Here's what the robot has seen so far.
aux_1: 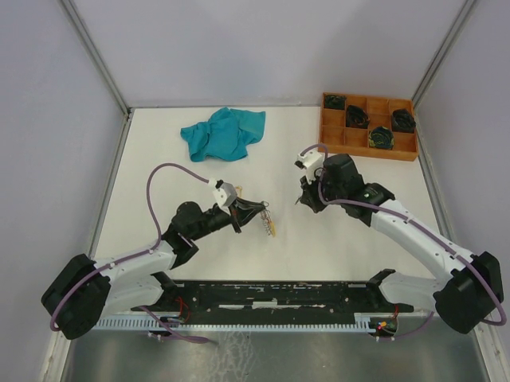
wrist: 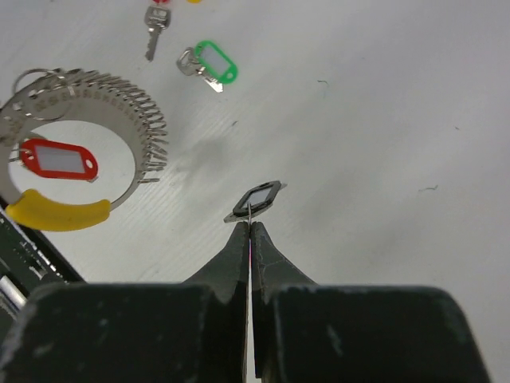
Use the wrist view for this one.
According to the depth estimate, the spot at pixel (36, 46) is 0.31m from the camera.
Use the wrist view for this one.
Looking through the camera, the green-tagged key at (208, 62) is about 0.29m away.
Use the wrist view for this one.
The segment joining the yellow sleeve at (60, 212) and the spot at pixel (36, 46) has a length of 0.24m.
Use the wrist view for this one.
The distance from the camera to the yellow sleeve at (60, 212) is 0.17m.
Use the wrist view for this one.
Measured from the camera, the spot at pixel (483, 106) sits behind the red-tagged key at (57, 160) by 0.11m.
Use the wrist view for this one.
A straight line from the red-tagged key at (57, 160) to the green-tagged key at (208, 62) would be 0.18m long.
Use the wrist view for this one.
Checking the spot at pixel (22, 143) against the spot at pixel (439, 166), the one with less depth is the spot at pixel (22, 143).
